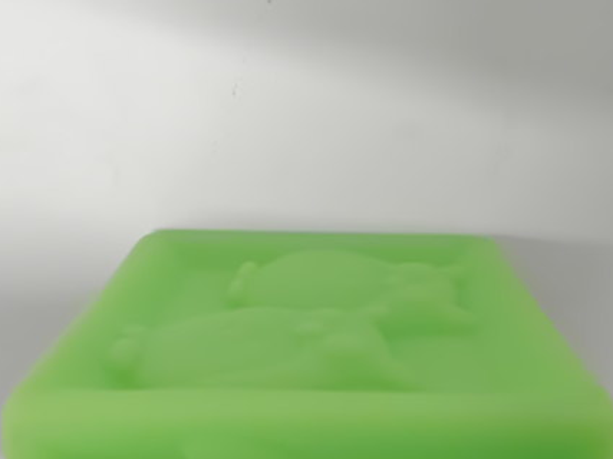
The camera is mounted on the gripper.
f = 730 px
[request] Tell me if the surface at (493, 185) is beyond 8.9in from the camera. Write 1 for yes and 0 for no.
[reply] 0
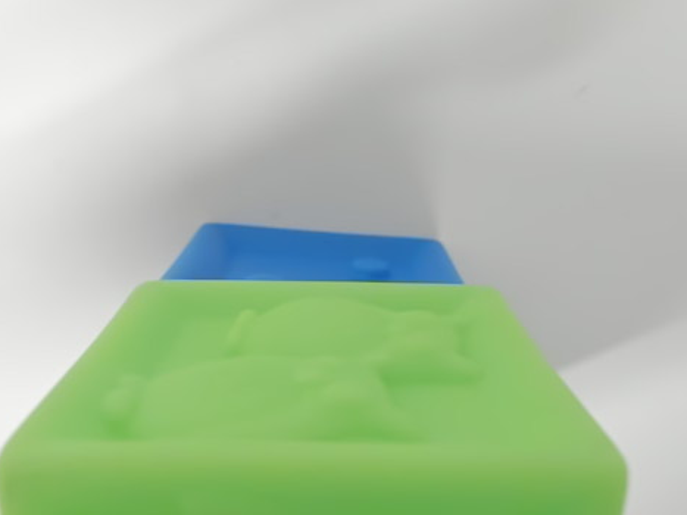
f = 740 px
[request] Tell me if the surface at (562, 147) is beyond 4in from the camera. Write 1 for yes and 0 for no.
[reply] 1
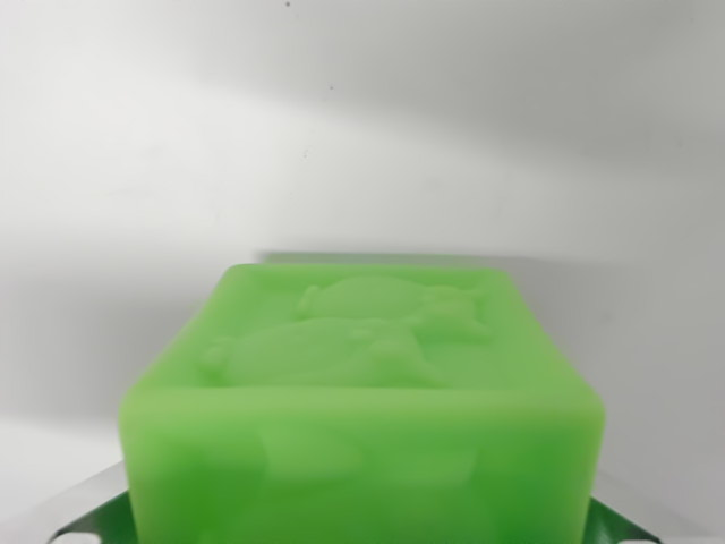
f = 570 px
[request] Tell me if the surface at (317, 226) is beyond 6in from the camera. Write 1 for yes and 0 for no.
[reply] 0
